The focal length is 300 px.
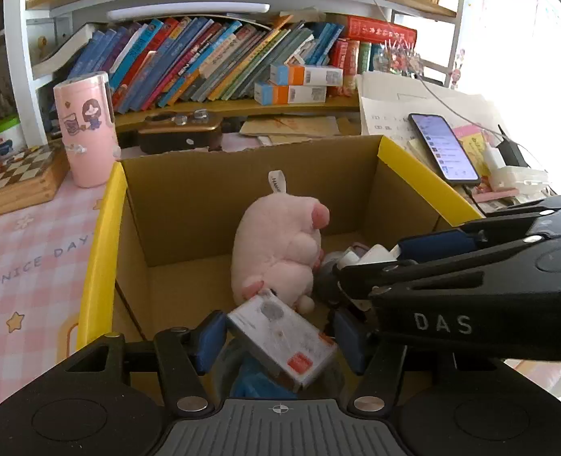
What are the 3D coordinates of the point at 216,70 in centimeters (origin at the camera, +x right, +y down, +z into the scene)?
(-13.3, -32.7, 55.6)

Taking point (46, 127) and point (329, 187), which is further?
point (46, 127)

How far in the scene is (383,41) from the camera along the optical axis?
62.0 centimetres

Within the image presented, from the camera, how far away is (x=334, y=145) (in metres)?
0.259

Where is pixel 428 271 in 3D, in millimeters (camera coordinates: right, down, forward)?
(53, 15, 98)

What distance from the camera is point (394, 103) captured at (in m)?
0.491

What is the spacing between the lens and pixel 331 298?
0.232 m

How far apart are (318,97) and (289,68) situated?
0.300 ft

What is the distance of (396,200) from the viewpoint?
0.864 feet

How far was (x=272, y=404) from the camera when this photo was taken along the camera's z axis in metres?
0.059

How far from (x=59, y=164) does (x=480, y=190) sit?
0.679 metres

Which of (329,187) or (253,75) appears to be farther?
(253,75)

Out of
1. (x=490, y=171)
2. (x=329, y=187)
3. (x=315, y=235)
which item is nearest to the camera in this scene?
(x=315, y=235)

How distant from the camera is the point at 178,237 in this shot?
0.869 ft

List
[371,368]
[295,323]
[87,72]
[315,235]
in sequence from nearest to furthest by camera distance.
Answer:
[371,368] < [295,323] < [315,235] < [87,72]

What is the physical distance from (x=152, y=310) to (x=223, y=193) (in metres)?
0.119

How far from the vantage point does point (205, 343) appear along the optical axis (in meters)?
0.104

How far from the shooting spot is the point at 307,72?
56.3cm

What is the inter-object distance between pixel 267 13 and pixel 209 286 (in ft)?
2.001

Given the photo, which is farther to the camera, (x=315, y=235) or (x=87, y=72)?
(x=87, y=72)

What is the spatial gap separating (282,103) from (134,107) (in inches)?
12.10

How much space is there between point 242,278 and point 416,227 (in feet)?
0.496

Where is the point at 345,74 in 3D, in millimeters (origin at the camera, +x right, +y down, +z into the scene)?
(149, -355, 619)
